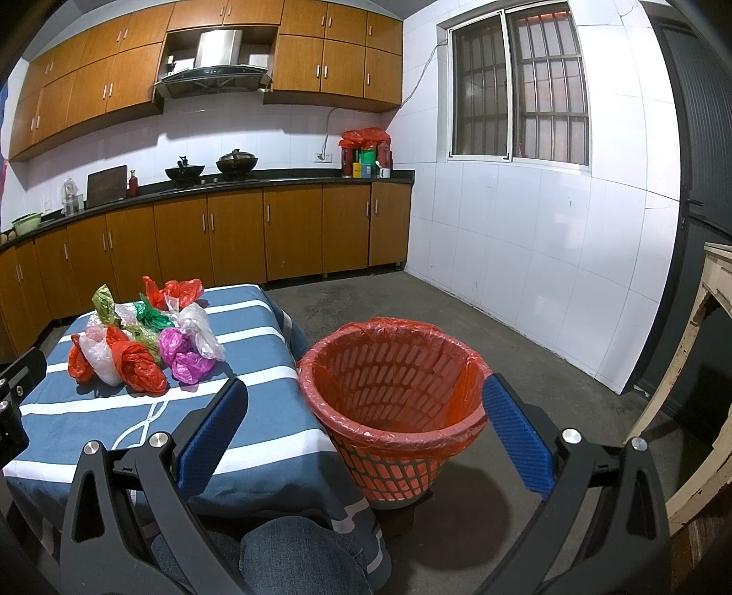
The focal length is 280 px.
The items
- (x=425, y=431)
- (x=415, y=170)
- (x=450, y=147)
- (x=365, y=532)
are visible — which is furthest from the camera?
(x=415, y=170)

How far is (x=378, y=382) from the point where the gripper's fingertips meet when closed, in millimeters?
427

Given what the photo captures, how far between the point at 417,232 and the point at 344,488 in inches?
83.40

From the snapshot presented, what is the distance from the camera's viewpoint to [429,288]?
82.44 inches

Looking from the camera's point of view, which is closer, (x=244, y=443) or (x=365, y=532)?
(x=244, y=443)

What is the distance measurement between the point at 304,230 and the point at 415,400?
160.1cm

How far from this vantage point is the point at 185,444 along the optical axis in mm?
63

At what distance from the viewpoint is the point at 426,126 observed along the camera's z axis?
1.845 meters

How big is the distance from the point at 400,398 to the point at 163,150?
241.4 cm

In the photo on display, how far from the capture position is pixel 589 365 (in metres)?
1.067

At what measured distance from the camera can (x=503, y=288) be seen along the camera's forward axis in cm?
154.8

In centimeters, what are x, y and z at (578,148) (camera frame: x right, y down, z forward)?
(118.8, -83.5, 106.7)

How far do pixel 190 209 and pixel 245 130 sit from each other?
91.6 centimetres

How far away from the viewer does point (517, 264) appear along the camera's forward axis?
143.1 cm

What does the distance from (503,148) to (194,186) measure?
6.704 feet

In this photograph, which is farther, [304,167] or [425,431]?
[304,167]

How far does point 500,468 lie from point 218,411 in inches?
35.23

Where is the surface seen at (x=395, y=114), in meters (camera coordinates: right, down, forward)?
(0.263, -1.652, 2.135)

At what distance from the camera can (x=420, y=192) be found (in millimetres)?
2077

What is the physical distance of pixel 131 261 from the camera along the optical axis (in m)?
1.359

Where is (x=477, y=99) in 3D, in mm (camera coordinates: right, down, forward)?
(826, -1470, 1583)

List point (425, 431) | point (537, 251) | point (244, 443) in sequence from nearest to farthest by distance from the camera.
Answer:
point (244, 443) → point (425, 431) → point (537, 251)

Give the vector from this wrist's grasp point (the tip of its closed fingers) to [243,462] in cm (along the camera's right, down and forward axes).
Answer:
(-12.6, 13.2, 10.4)

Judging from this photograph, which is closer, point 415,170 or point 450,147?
point 450,147

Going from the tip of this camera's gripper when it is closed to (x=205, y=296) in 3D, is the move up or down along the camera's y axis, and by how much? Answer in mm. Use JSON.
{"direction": "up", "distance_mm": 40}

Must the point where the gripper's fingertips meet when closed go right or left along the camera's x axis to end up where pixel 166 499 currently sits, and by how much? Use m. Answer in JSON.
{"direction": "left", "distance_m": 0.048}

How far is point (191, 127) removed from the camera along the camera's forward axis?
1.627m
